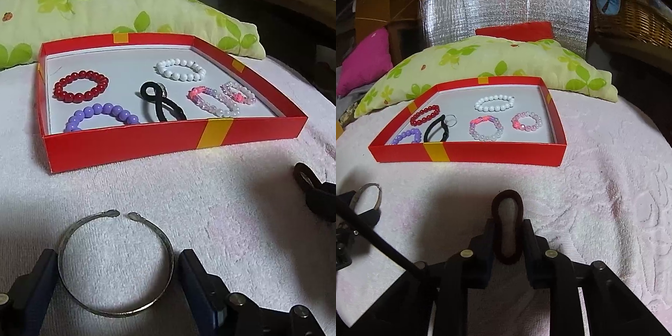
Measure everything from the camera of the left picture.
Next, the distance between the surface at x=307, y=263 and the green flowered pillow near x=26, y=31.
17.1 inches

distance camera the surface at x=167, y=273
4.6 inches

How far is the green flowered pillow near x=26, y=31 from me, looking through this camera?
10.5 inches

What's the depth to the red box near x=170, y=144?
6.7 inches

distance camera the surface at x=6, y=202
4.9 inches

Which has the larger depth value, the surface at x=284, y=259 or the surface at x=205, y=147?
The surface at x=205, y=147

Report the depth value at the surface at x=307, y=263.
5.3 inches

